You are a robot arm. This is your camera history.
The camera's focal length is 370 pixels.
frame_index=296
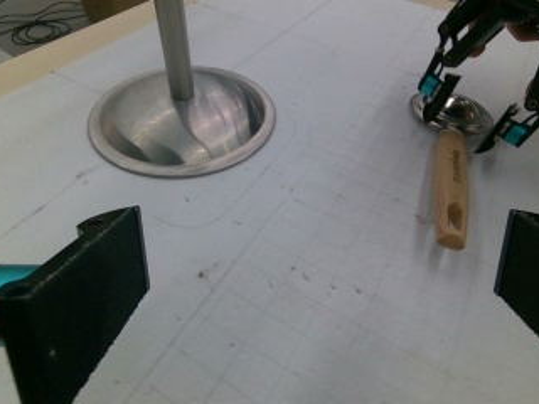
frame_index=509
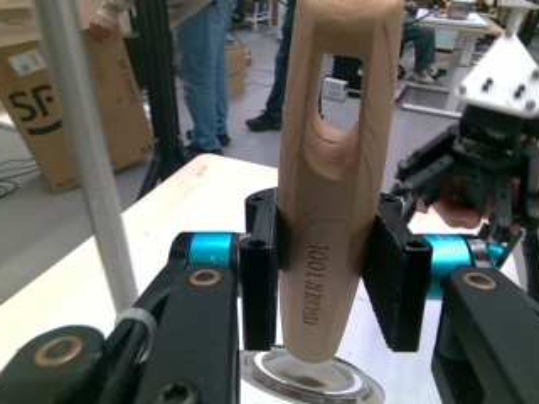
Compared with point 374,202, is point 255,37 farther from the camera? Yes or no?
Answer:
Yes.
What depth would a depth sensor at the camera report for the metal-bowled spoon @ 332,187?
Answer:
8.3 cm.
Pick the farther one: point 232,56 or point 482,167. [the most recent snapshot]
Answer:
Point 232,56.
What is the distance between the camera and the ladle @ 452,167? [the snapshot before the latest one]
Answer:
24.4 cm.
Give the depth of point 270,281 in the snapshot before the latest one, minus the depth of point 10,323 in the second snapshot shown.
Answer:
-19.9 cm.
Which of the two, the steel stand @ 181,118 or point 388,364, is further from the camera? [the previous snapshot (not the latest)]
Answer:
The steel stand @ 181,118.
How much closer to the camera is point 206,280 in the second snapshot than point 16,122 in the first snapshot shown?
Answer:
22.0 cm.
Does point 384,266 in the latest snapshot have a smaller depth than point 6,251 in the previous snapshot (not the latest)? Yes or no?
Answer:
Yes.
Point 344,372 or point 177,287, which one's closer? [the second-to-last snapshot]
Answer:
Point 344,372.
